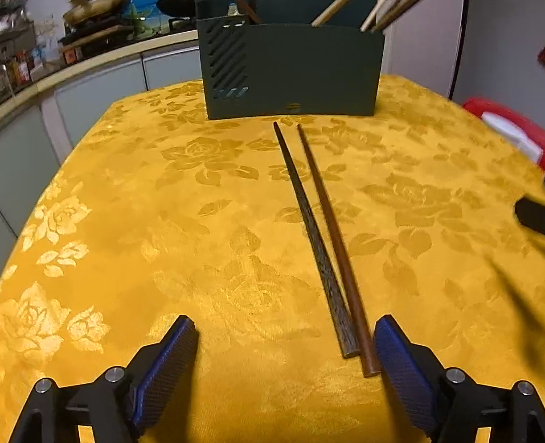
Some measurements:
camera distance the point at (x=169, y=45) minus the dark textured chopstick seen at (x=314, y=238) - 0.59 m.
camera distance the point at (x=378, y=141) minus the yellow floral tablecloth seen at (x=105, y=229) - 0.09 m.
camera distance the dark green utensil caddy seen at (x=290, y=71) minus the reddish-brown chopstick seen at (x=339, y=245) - 0.12 m.
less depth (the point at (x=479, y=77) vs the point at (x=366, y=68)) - The point at (x=366, y=68).
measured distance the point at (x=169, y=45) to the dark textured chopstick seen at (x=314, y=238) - 0.93 m.
